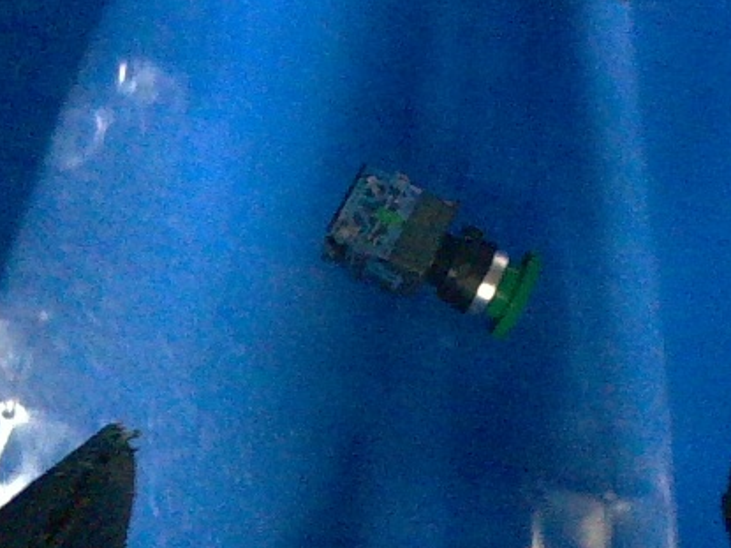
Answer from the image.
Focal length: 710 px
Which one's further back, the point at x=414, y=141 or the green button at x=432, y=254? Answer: The point at x=414, y=141.
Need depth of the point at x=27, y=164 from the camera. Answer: 10.8 inches or so.
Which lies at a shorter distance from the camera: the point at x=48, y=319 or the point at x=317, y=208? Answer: That's the point at x=48, y=319.
